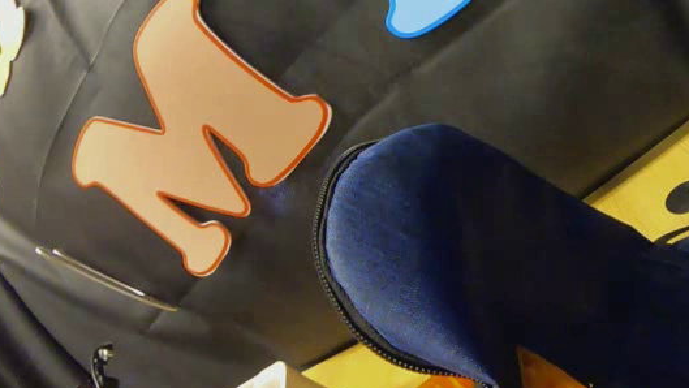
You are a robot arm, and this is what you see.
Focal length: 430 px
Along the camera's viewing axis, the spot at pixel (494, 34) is 38.9 cm out.
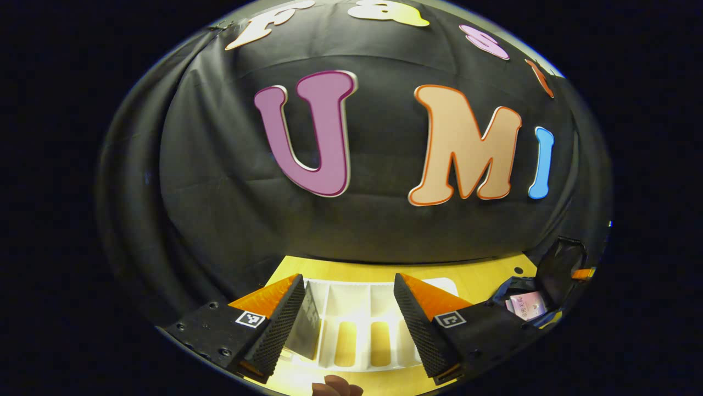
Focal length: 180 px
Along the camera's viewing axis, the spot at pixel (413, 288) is 11.0 cm out.
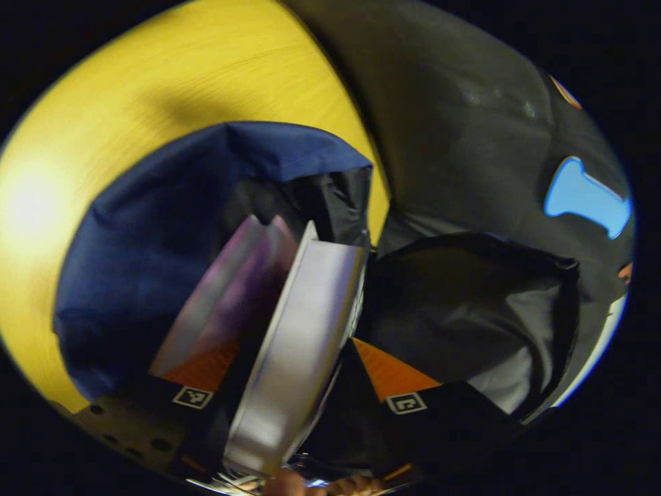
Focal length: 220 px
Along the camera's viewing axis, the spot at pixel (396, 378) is 8.2 cm out.
